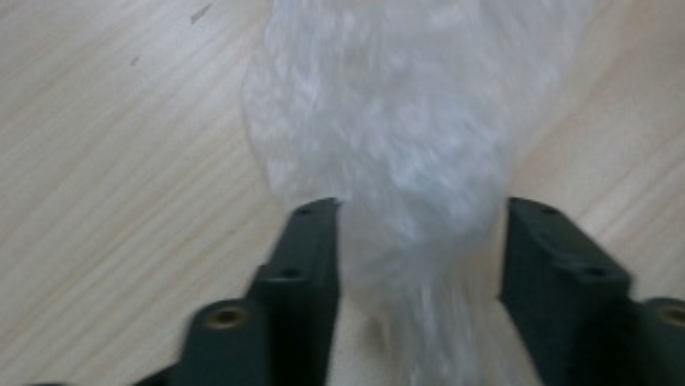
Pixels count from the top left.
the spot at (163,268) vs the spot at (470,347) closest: the spot at (470,347)
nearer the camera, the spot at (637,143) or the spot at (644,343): the spot at (644,343)
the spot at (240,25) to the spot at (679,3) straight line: 15.4 cm
